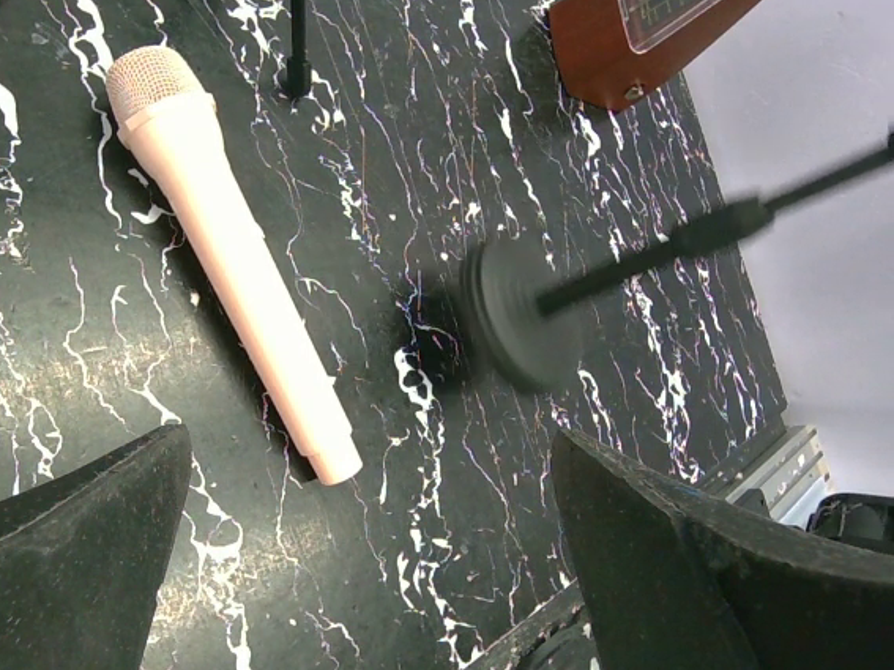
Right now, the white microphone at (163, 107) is 0.214 meters from the gripper tips.
